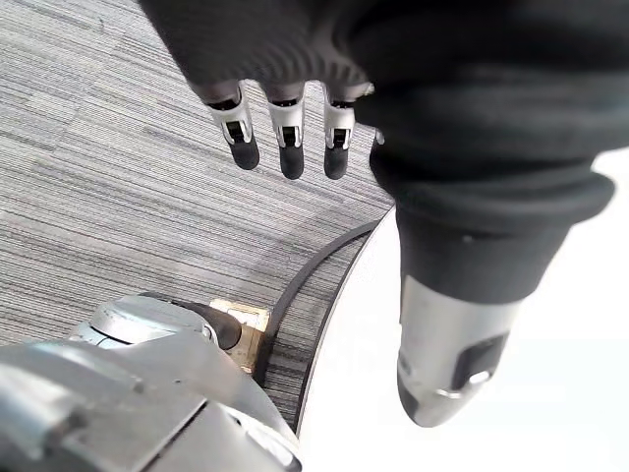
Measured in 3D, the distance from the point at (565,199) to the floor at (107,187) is 667 mm.
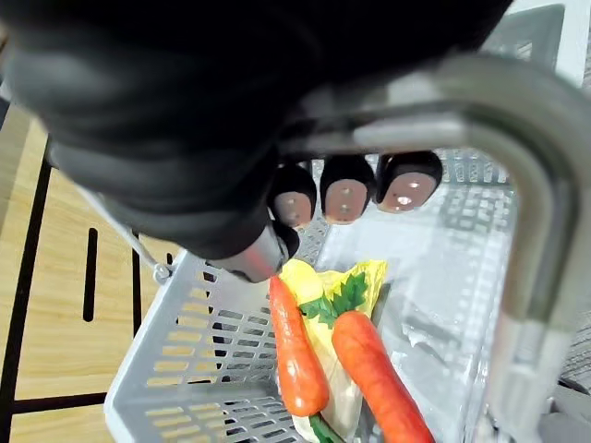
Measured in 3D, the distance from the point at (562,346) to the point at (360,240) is 289 mm.
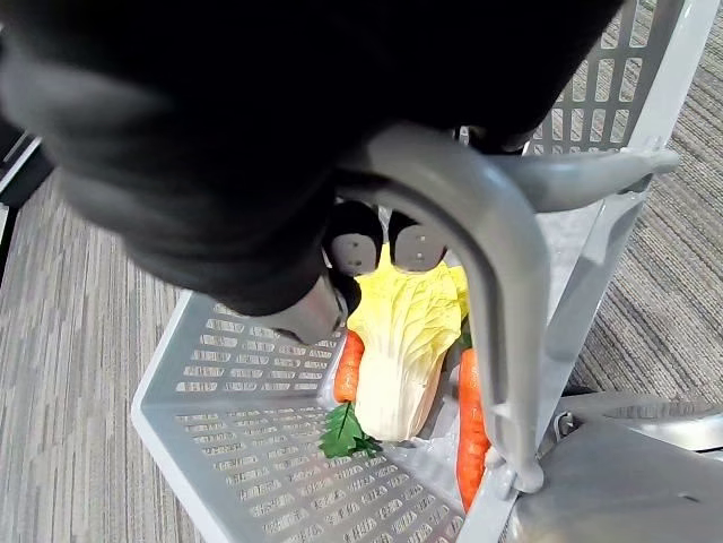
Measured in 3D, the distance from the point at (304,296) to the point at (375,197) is 28 mm.
